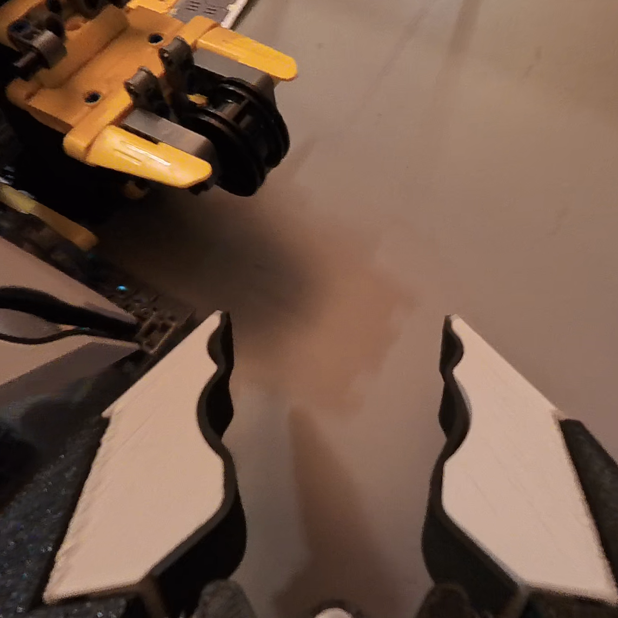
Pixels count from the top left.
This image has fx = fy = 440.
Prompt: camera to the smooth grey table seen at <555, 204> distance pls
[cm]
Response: 20.2cm from the camera.

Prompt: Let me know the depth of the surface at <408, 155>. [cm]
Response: Around 22.6cm.

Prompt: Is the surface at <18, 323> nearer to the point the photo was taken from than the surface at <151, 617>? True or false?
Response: false

